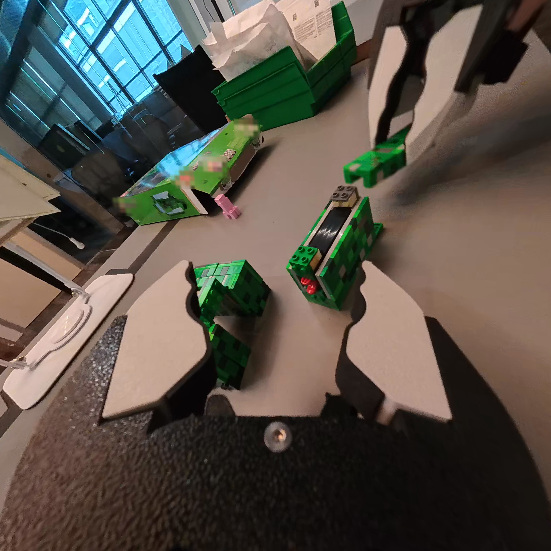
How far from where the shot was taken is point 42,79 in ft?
12.058

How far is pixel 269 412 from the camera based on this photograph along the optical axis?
16.4 cm

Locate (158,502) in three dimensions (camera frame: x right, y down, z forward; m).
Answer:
(-0.020, 0.040, 0.041)

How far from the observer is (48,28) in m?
3.482

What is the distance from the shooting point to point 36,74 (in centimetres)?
362.7

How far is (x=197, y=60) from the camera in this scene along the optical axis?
50.07 inches

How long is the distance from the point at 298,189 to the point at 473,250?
233 mm

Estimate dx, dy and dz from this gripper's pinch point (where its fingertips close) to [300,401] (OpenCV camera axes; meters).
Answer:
(0.016, 0.095, 0.015)

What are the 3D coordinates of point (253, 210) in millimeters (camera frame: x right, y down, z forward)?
(-35, -102, 366)

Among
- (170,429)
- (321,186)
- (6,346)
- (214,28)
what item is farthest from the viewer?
(6,346)

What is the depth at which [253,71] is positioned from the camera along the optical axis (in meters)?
0.494

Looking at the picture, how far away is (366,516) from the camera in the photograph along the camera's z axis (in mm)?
39

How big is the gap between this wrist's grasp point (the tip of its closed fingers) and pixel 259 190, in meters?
0.294

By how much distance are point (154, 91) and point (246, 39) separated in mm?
4384

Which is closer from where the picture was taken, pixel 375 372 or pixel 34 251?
pixel 375 372

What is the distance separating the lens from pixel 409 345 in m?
0.075

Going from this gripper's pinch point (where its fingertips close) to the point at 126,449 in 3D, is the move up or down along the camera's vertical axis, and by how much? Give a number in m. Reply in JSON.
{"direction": "down", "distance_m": 0.047}

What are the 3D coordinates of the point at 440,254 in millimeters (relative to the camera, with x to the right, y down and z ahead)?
(127, -16, 178)

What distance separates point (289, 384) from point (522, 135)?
30.3 centimetres

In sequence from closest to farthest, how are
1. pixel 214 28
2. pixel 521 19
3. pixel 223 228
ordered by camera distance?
pixel 521 19, pixel 223 228, pixel 214 28

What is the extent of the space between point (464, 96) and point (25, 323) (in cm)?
412.2

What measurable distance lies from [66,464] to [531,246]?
0.799 feet

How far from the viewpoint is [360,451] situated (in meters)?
0.047

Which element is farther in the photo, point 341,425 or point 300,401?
point 300,401

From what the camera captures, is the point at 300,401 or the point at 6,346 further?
the point at 6,346

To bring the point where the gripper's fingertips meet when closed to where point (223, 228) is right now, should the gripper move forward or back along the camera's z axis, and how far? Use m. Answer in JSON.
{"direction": "forward", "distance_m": 0.233}

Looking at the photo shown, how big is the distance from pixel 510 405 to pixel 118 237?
13.110 feet
